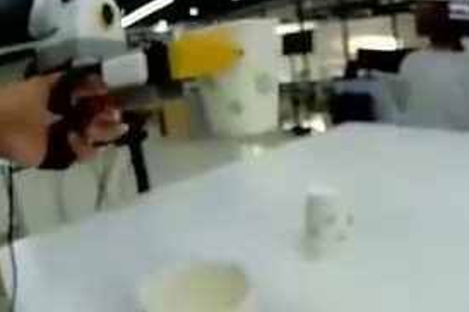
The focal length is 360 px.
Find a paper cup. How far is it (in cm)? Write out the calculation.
Location: (242, 93)
Edges: (240, 21), (240, 136)
Size in pixels = 136 - 21 = 115 px
Real size ~ 8.3 cm
Depth = focal length * real size / size in pixels = 360 * 8.3 / 115 = 26.0 cm
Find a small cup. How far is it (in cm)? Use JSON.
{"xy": [329, 220], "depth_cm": 41.0}
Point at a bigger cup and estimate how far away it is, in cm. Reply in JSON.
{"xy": [195, 306], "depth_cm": 21.1}
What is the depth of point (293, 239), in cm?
49.0
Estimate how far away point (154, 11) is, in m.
5.36
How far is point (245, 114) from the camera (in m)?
0.26
